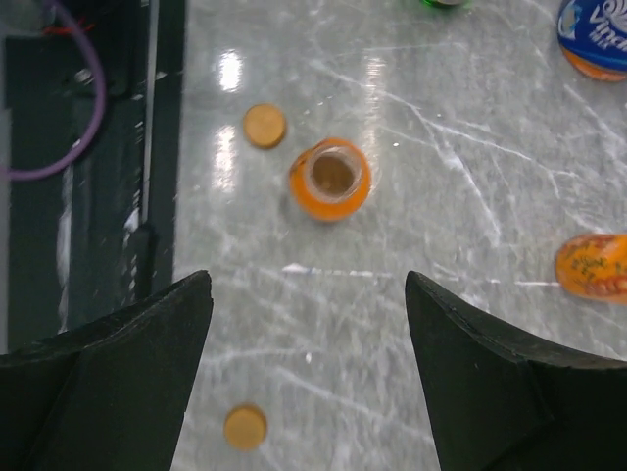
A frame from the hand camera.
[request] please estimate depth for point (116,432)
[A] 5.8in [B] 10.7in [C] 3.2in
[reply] C
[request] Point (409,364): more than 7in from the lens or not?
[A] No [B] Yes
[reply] B
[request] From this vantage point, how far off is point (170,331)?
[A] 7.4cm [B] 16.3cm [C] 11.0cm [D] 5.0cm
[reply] C
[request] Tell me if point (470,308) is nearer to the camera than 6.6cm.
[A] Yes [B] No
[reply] B
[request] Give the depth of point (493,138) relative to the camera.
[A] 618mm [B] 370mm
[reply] B
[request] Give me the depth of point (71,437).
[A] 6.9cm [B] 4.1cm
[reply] A
